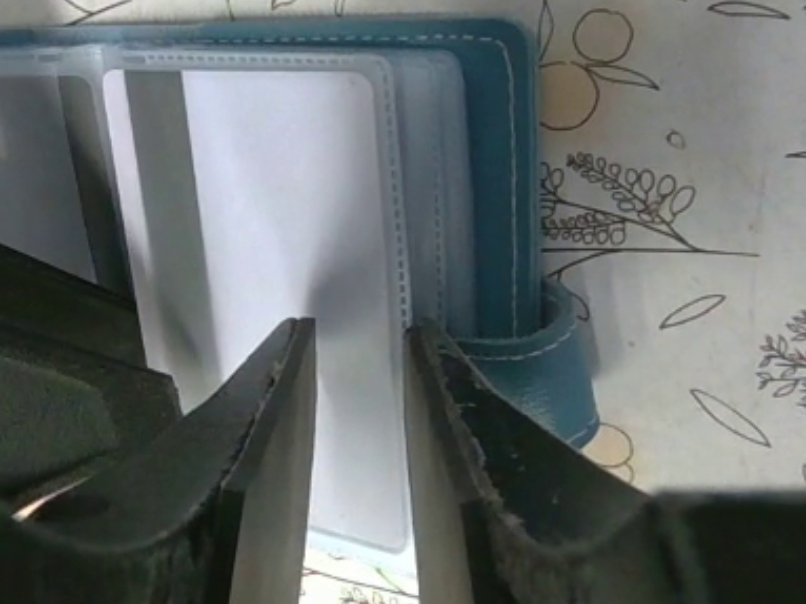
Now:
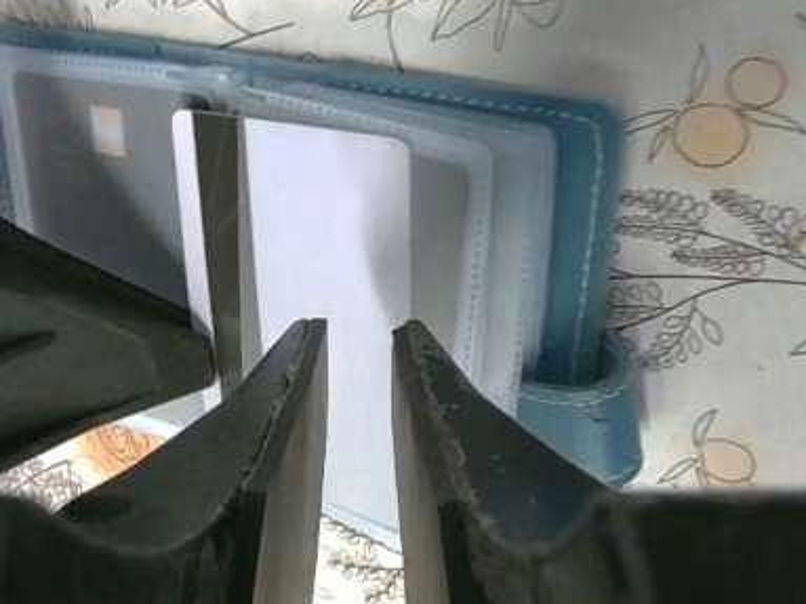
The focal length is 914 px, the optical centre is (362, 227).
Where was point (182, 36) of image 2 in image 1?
[22, 20]
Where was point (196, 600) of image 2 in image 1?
on the gripper
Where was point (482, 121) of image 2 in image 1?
moved
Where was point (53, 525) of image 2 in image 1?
on the gripper
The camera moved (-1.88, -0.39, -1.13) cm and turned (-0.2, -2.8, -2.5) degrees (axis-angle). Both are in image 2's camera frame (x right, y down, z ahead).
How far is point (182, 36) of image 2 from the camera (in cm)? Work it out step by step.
In image 1: (22, 20)
Lens distortion: small
Corrected for the turn = (22, 20) rotated by (0.2, 2.8, 2.5) degrees = (81, 7)
Shift in x = 81 - 182 = -101 px
Pixels from centre = 81 - 362 = -281 px
Depth = (focal length × move right - pixels from centre × move ahead) / shift = (914 × (-1.88) - (-281) × (-1.13)) / (-101) = (-1718.32 - 317.53) / (-101) = -2035.85 / (-101) = 20.2 cm
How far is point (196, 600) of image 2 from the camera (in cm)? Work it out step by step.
In image 1: it moves with the camera, so can't triangulate
Estimated depth ≈ 4.6 cm
